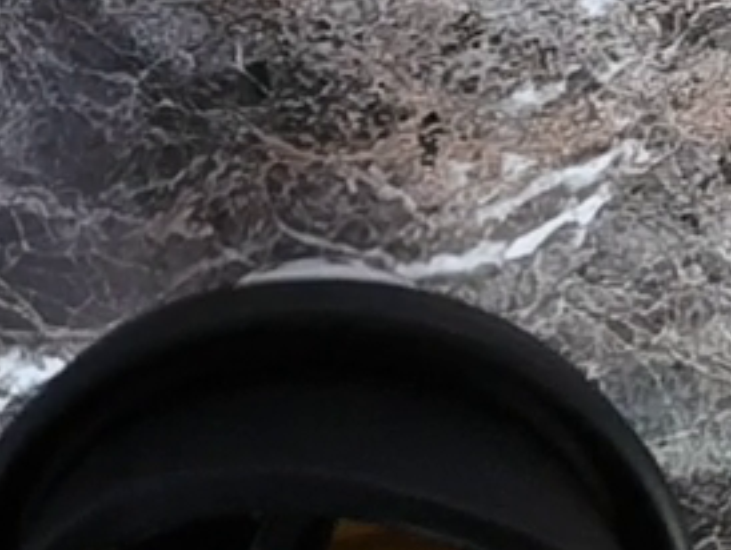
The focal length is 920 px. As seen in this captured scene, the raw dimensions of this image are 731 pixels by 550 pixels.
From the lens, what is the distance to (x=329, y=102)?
7.70 inches

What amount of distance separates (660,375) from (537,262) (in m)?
0.041

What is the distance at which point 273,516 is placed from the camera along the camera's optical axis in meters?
0.078

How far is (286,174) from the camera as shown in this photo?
0.651ft

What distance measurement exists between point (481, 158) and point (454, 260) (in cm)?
2.3

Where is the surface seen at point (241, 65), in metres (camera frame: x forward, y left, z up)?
(0.194, 0.027, 0.045)

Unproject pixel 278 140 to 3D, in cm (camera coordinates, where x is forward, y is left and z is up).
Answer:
(19.7, 1.9, 2.9)

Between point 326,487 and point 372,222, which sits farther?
point 372,222

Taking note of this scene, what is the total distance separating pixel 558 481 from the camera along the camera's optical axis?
8.7 centimetres

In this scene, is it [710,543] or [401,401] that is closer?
[401,401]

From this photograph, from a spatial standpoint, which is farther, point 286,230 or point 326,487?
point 286,230

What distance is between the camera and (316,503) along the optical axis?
3.00 inches

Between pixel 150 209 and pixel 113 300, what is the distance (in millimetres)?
23

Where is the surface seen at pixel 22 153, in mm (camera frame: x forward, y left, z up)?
(197, 78, 27)

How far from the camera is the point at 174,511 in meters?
0.076

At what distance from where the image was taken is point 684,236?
201 millimetres

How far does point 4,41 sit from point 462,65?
4.08 inches

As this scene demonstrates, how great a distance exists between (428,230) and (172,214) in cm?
5.7

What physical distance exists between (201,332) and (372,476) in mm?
23

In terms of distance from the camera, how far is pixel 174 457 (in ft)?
0.255

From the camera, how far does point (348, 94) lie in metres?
0.195
